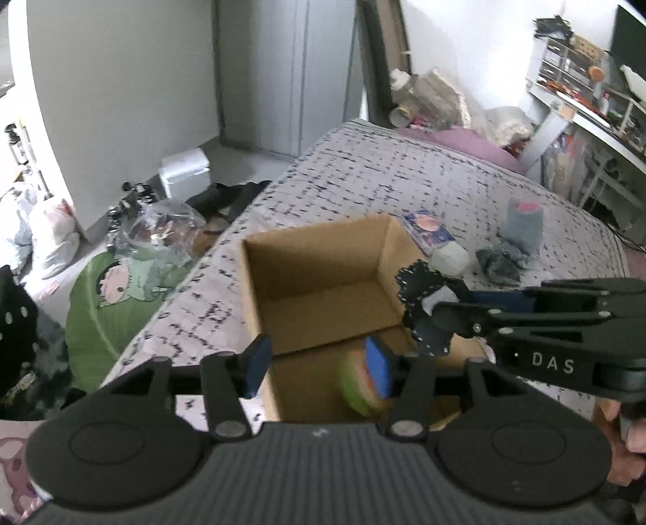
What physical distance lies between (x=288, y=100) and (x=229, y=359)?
1.397 m

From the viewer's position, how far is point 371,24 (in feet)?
1.941

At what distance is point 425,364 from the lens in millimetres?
92

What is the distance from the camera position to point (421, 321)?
18.8 cm

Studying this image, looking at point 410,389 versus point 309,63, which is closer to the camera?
point 410,389

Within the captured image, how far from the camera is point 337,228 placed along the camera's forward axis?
0.287 meters

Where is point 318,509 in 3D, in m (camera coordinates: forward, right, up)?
(0.038, 0.000, -0.040)

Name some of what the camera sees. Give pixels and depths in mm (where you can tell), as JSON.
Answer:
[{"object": "black cloth", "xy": [420, 291], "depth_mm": 196}, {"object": "open cardboard box", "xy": [315, 263], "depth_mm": 308}, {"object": "burger plush", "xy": [355, 387]}]

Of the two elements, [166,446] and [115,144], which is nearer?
[166,446]

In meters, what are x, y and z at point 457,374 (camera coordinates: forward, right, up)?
(0.086, 0.045, -0.034)

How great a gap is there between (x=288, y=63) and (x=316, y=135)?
0.375 metres

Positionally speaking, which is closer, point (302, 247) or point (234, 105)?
point (302, 247)

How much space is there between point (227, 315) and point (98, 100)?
42.70 inches

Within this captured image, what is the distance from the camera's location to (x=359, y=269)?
13.16 inches

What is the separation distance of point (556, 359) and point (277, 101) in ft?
4.790

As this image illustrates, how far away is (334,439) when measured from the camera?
0.186ft

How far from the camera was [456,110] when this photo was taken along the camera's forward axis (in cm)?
70.4

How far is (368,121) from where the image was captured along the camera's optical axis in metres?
0.750
